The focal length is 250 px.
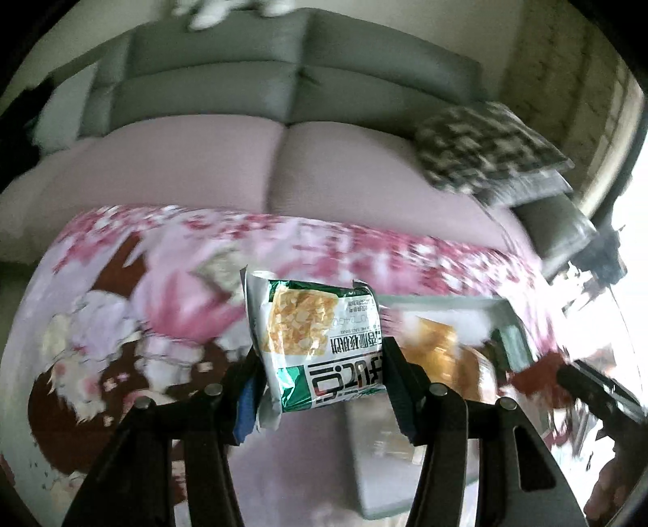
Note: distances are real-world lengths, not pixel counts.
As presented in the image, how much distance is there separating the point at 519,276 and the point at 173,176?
2.457 ft

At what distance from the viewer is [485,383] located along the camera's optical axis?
21.2 centimetres

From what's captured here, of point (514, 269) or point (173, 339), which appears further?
point (514, 269)

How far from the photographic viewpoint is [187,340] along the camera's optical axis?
0.229 m

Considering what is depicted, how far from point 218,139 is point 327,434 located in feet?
2.163

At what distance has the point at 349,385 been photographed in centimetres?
9.8

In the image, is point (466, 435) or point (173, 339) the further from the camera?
point (173, 339)

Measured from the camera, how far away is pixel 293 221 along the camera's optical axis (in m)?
0.371

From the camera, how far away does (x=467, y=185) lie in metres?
0.508

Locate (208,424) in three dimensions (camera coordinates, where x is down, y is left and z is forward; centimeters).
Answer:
(4.4, 3.4, 6.0)

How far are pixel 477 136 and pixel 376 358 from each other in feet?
2.106

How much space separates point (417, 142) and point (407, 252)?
454 mm

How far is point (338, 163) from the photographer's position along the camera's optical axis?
51.2cm

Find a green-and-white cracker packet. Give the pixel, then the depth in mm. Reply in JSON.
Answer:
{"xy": [316, 333], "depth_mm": 98}

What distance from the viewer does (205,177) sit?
0.422 metres

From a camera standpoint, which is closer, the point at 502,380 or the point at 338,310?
the point at 338,310

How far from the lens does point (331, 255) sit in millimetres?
340

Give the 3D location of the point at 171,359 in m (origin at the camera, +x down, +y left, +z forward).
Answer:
(0.082, 0.156, 0.212)
